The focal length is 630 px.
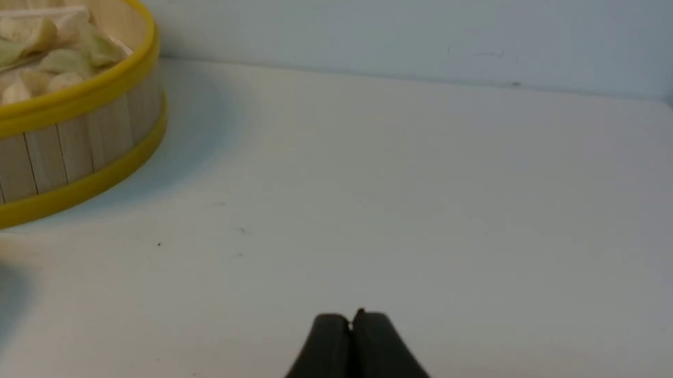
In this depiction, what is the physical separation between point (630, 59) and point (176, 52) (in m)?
0.398

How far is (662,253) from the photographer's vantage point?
385 mm

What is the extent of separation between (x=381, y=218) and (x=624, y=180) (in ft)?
0.613

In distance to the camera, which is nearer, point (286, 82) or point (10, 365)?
point (10, 365)

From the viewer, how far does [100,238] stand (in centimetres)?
36.1

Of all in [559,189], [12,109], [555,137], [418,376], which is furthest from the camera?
[555,137]

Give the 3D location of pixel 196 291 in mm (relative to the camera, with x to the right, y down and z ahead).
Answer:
(-74, 55, 333)

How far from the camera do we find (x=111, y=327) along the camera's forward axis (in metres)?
0.308

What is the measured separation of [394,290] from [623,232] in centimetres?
16.3

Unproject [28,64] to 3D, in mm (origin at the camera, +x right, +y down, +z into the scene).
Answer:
(-227, -92, 465)

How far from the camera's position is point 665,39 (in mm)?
535

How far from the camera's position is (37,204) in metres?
0.367

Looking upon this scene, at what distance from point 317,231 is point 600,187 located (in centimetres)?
20.7

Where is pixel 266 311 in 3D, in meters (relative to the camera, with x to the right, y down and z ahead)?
(-0.036, 0.064, 0.325)

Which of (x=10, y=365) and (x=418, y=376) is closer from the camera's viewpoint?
(x=418, y=376)

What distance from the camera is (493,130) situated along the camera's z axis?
0.502 meters

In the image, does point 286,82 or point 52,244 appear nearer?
point 52,244

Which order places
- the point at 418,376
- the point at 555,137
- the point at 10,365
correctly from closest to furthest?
the point at 418,376 < the point at 10,365 < the point at 555,137

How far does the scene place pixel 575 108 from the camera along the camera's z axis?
0.542 m

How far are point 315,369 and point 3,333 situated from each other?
263mm

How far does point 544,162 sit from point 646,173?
7.4 cm

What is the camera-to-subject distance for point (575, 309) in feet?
1.116

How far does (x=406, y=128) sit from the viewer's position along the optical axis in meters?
0.495
